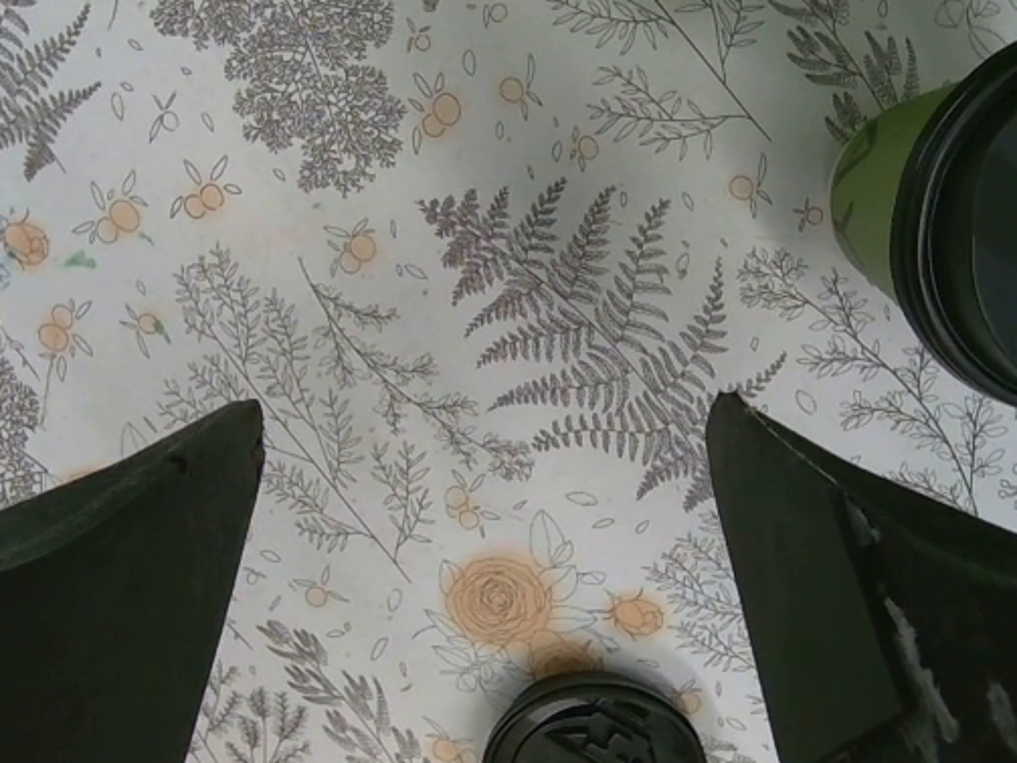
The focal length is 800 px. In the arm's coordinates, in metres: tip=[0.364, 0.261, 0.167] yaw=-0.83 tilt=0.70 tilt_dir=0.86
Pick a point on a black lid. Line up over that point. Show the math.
Black lid: at (1013, 227)
Where the gripper would land: (529, 295)
Error right in the picture ≈ 0.106 m
Error up in the picture ≈ 0.034 m
Picture right, in the arm's axes = (cos(yaw), sin(yaw)) = (cos(-0.83), sin(-0.83)) = (0.675, -0.738)
Picture up, in the arm's axes = (-sin(yaw), cos(yaw)) = (0.738, 0.675)
Move = error right × picture right + error up × picture up = 0.106 × (0.675, -0.738) + 0.034 × (0.738, 0.675) = (0.097, -0.055) m
Target = tip + move = (0.364, 0.261) + (0.097, -0.055) = (0.461, 0.206) m
Distance to move = √(0.097² + (-0.055)²) = 0.112 m
Lined up before moving (within 0.02 m)? 0.112 ≥ 0.02, so no
